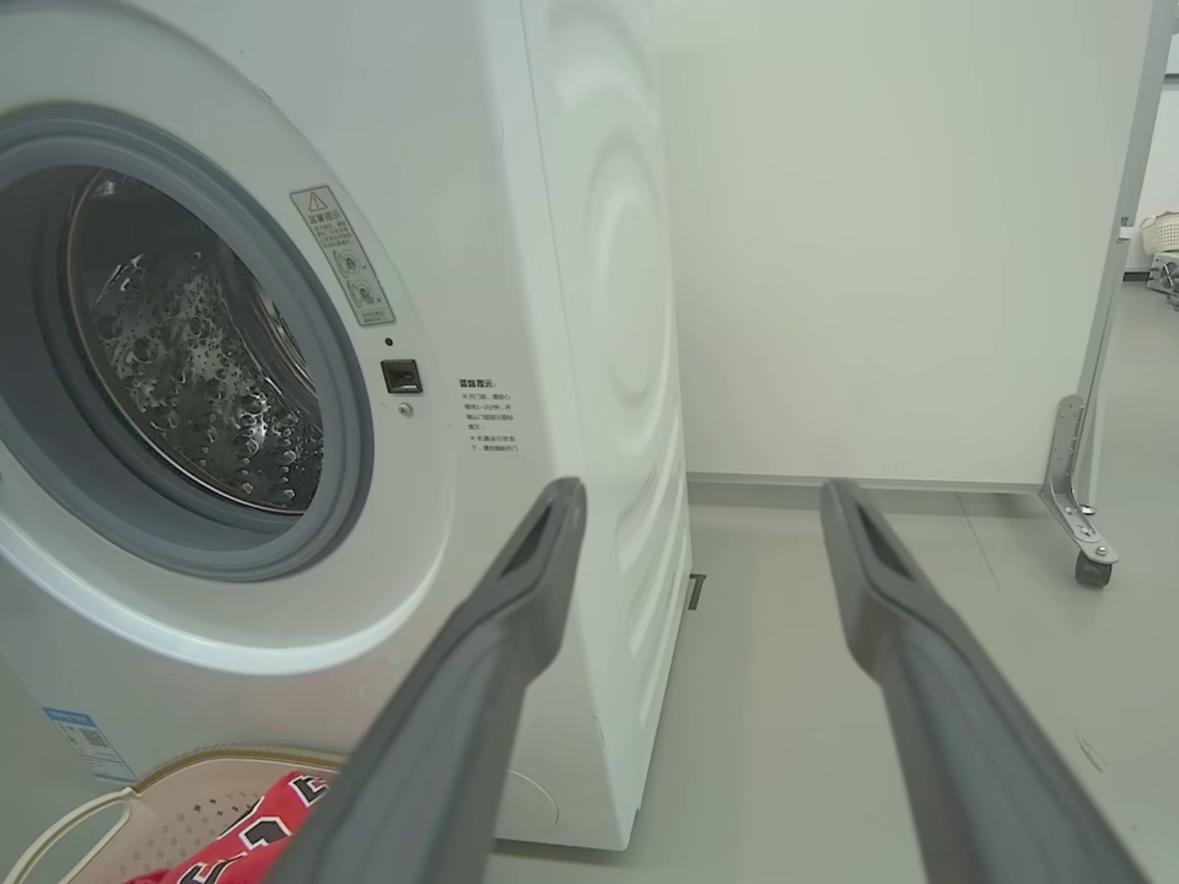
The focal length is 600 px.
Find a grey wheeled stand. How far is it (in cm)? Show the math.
Pixel: (1098, 556)
Endpoints: (1056, 418), (1091, 585)
Size in the image = √((1091 − 1056)² + (585 − 418)²) = 171 px
Actual size ≈ 25.8 cm
Distance from the camera = focal length × actual size ÷ size in the image = 600 × 25.8 ÷ 171 = 90.5 cm
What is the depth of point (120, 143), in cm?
32.6
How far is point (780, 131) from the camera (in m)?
0.81
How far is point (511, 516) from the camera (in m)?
0.38
